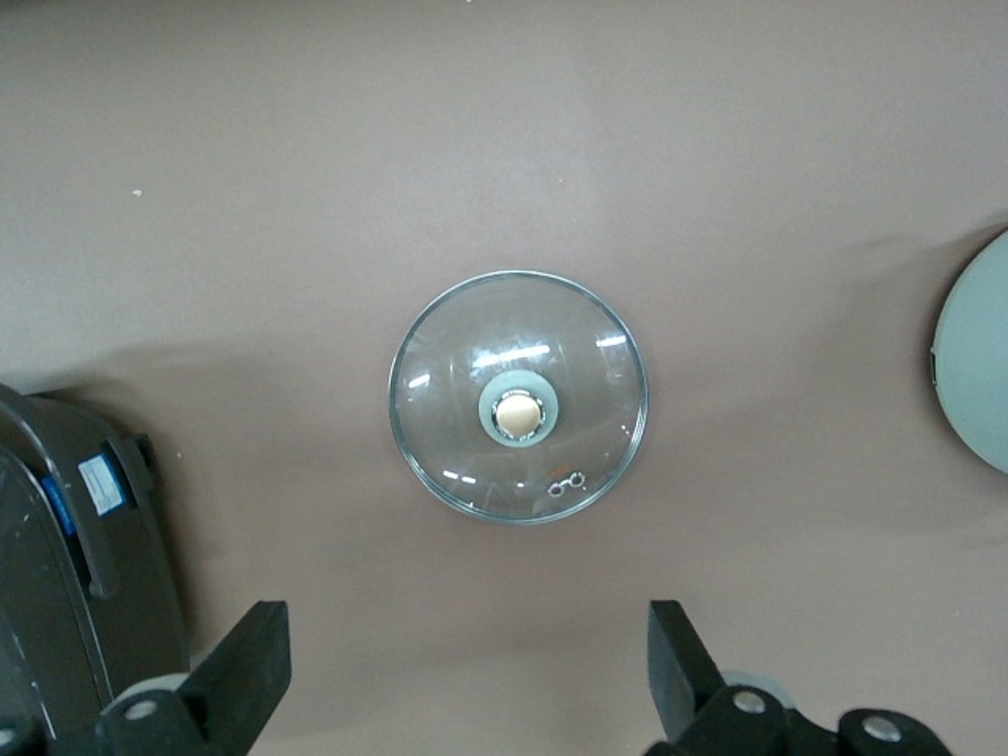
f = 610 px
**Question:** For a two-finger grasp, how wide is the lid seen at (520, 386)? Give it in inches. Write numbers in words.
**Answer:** Nine inches.

